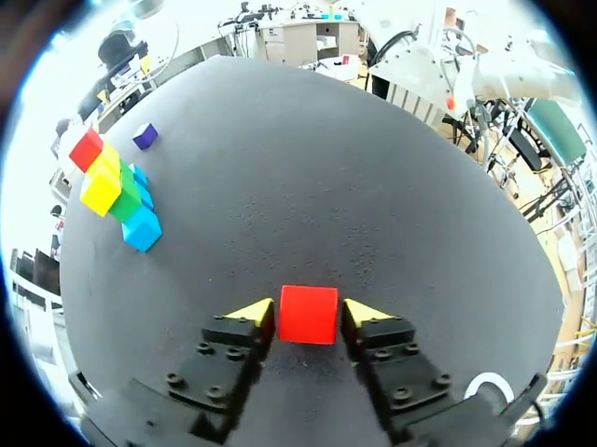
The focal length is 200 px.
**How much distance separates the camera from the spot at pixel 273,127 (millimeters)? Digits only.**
204

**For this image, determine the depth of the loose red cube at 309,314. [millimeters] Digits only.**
94

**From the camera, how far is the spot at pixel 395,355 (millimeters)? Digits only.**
64

